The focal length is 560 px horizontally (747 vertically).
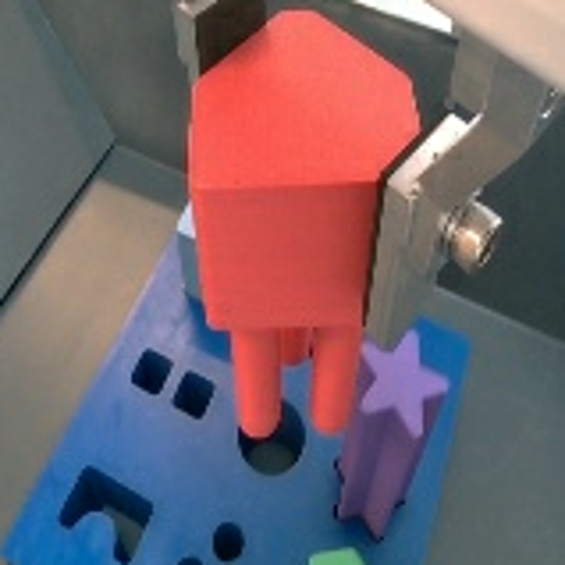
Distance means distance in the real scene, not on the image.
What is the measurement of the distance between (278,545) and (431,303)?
0.223m

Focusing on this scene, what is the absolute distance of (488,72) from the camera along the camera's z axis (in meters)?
0.097

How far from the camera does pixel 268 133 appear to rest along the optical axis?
0.131m

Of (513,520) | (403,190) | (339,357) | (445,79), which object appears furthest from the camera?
(445,79)

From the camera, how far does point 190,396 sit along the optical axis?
39.0 centimetres

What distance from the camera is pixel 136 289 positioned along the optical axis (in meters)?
0.468

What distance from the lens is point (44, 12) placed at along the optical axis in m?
0.521

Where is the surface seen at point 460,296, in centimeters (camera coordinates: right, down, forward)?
(15.2, 0.9, 47.3)

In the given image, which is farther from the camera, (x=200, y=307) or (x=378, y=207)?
(x=200, y=307)

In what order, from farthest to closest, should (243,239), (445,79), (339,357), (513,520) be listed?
(445,79), (513,520), (339,357), (243,239)

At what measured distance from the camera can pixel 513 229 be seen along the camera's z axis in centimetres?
43.0

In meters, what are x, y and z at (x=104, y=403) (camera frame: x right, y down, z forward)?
(-0.117, 0.060, 0.362)

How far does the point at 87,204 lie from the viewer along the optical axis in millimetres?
512

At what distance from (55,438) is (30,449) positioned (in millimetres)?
18

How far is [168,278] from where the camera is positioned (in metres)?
0.413

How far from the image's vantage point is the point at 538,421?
420mm

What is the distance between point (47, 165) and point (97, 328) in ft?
0.435

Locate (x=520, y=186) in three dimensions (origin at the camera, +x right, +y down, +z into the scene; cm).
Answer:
(17.7, -5.3, 41.5)

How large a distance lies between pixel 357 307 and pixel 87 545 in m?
0.243

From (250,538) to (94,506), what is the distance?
115 mm

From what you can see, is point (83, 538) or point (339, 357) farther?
point (83, 538)

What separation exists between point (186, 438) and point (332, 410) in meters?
0.180

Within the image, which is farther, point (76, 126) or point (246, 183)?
point (76, 126)
